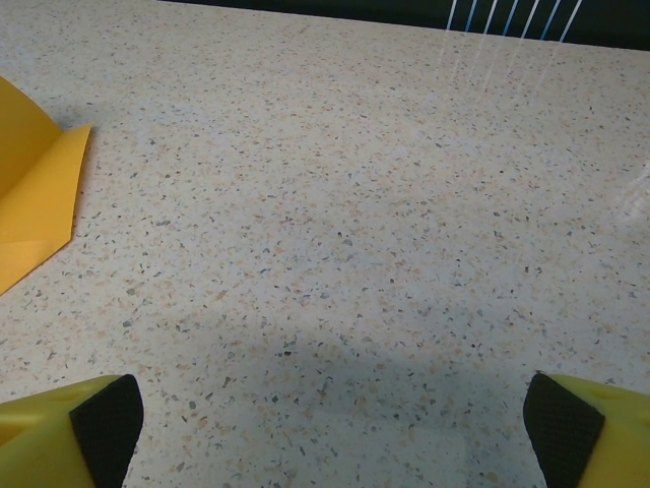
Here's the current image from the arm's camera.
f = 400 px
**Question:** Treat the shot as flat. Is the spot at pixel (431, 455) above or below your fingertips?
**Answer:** Below.

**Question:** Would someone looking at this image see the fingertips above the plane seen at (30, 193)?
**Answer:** No.

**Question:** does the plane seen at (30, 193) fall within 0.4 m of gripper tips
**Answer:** Yes.

